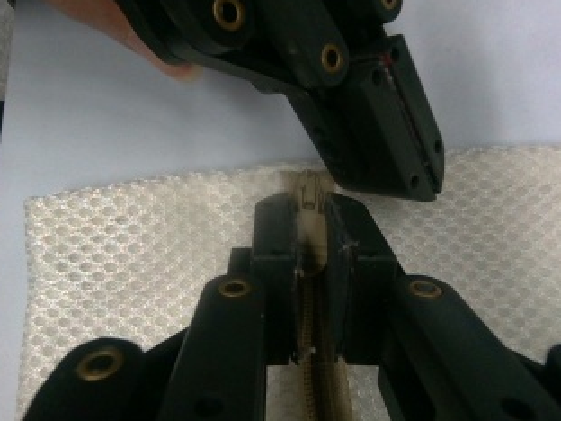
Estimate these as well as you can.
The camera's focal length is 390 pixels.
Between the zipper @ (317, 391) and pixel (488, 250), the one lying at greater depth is pixel (488, 250).
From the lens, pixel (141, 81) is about 0.130 m away.
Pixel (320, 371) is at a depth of 0.089 m.
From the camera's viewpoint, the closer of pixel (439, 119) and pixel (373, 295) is pixel (373, 295).
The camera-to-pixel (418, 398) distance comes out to 0.062 m.
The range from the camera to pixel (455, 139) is 0.125 m.
